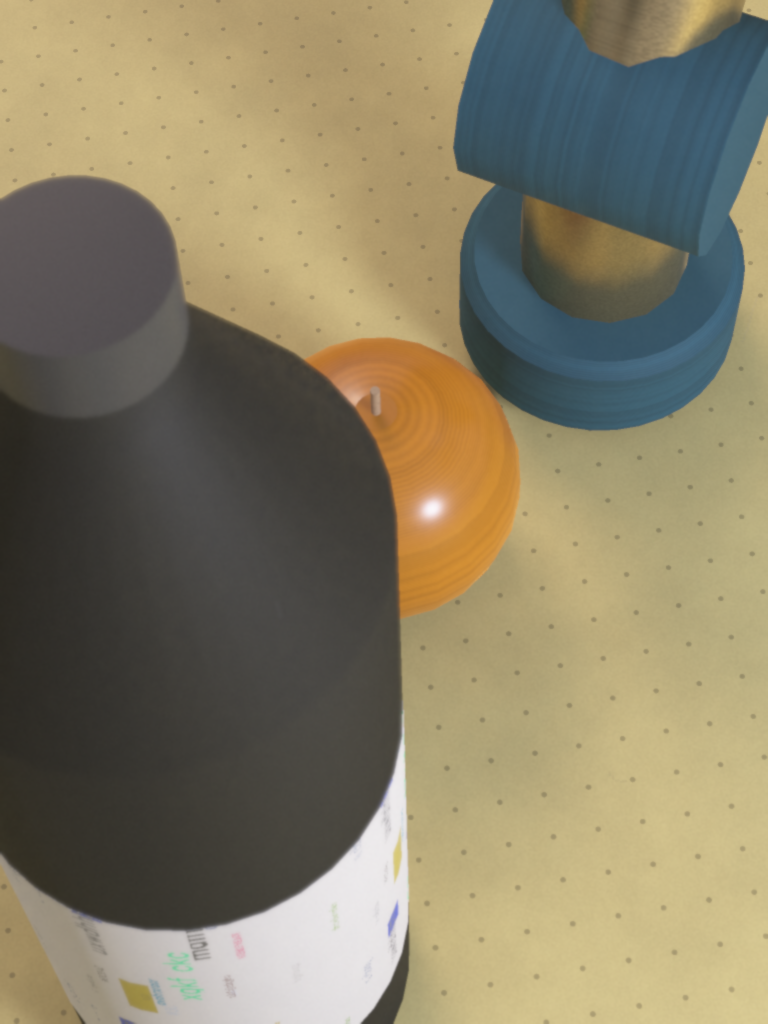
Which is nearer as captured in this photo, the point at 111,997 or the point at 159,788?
the point at 159,788

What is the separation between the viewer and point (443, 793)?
0.597 metres

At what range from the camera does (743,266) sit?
2.095ft

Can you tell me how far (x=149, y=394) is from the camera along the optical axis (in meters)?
0.312

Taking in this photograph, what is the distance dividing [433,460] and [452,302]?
11.5cm

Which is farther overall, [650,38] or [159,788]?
[650,38]

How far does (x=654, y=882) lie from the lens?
1.916 feet

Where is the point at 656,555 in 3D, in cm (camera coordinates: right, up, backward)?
(7.7, -1.2, -63.0)

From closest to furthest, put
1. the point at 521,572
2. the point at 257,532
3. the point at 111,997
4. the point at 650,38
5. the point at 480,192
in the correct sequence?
the point at 257,532
the point at 111,997
the point at 650,38
the point at 521,572
the point at 480,192

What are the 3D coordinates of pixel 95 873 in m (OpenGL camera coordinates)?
(-0.051, -0.064, -0.395)

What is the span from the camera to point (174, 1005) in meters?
0.464

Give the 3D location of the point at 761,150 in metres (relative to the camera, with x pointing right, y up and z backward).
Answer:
(0.118, 0.113, -0.697)

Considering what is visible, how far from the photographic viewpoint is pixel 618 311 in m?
0.622

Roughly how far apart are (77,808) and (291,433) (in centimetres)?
7.4

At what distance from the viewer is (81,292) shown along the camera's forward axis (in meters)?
0.301

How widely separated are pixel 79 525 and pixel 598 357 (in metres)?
0.317

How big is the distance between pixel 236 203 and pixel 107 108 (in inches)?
2.24

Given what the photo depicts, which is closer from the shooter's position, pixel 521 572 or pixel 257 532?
pixel 257 532

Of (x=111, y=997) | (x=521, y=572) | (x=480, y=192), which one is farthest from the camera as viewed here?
(x=480, y=192)

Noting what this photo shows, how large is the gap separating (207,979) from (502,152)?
0.230m

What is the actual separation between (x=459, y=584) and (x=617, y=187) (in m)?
0.112

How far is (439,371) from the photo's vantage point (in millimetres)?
584

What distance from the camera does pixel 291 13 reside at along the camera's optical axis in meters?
0.728
